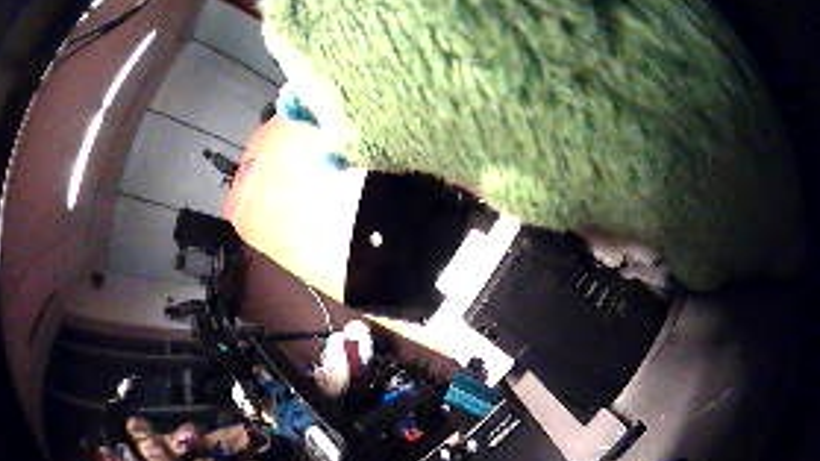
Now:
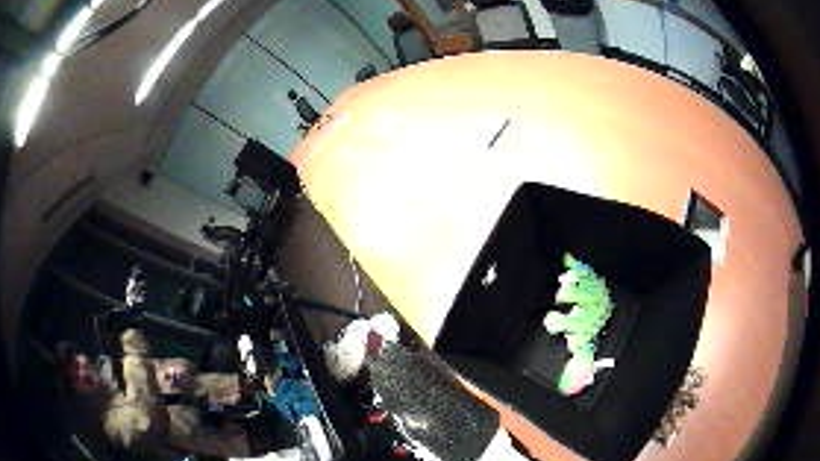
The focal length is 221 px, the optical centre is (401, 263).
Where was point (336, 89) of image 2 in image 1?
[245, 135]
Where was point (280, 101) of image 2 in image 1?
[198, 163]
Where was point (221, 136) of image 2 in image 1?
[154, 216]
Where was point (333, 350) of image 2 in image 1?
[319, 371]
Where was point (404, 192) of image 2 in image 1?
[322, 207]
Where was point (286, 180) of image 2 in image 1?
[226, 236]
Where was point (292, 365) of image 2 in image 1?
[280, 389]
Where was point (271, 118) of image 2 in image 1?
[195, 183]
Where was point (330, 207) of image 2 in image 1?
[270, 244]
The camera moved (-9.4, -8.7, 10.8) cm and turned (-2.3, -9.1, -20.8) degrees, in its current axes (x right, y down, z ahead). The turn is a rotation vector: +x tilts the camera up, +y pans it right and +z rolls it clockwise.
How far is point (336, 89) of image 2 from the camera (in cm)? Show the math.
Same point in image 1: (245, 135)
Lens distortion: too large to triangulate
Depth by eye ~ 435.4 cm
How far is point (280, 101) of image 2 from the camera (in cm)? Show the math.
Same point in image 1: (198, 163)
Lens distortion: too large to triangulate
Depth by eye ~ 407.2 cm
